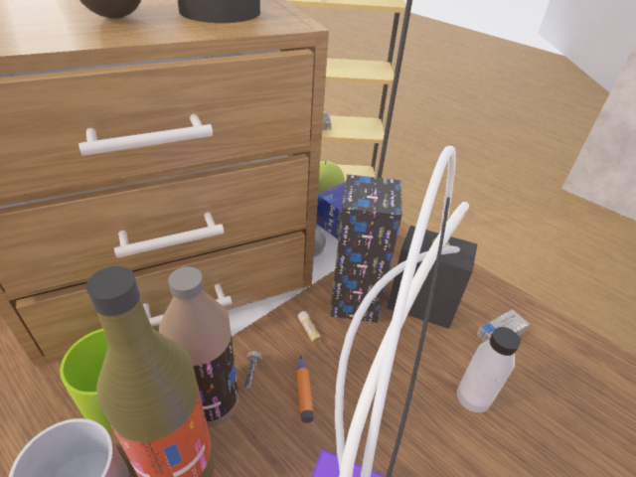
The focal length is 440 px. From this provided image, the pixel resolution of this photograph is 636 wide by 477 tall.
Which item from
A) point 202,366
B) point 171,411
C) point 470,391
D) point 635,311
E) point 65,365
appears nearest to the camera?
point 171,411

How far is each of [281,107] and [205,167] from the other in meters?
0.108

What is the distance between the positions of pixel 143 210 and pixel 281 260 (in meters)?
0.208

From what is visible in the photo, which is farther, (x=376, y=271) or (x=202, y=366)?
(x=376, y=271)

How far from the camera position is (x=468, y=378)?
1.768 ft

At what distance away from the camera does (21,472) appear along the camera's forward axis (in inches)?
16.54

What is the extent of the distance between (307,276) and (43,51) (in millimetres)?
440

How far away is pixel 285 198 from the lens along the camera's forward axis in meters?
0.553

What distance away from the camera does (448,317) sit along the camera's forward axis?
2.095 ft

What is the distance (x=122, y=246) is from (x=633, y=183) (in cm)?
250.1

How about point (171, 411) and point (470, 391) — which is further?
point (470, 391)

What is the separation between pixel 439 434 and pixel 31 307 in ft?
1.640

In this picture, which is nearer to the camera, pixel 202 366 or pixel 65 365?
pixel 202 366

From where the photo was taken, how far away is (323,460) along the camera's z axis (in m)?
0.410

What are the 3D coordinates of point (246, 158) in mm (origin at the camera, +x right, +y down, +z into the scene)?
(-82, -92, 507)

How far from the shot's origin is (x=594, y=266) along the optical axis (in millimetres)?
1990

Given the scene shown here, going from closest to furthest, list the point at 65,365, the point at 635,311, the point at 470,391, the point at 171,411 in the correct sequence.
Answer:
the point at 171,411 < the point at 65,365 < the point at 470,391 < the point at 635,311

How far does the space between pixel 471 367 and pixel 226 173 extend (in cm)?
36.9

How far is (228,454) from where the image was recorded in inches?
19.78

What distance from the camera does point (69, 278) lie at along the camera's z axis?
496mm

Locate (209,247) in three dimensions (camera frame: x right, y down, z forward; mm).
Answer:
(-136, 12, 552)

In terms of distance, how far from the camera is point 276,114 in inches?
18.68

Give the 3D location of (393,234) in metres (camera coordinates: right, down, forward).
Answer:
(0.092, -0.005, 0.542)
